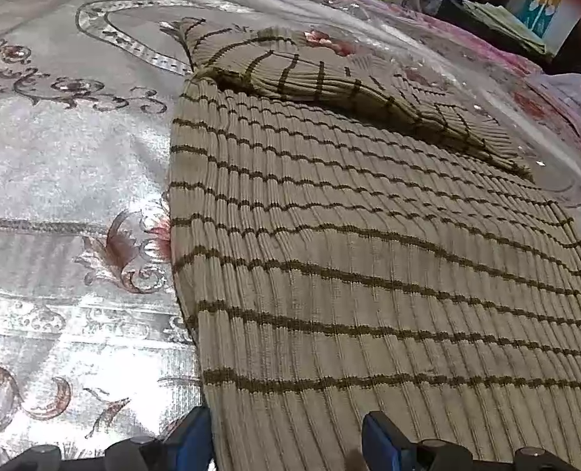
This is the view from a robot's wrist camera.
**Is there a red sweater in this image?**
No

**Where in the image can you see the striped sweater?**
<376, 282>

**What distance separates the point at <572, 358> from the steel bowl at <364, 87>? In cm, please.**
I can't find the steel bowl in this picture.

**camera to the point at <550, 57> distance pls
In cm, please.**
The point at <550, 57> sits about 148.5 centimetres away.

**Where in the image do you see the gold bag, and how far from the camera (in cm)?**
I can't spot any gold bag.

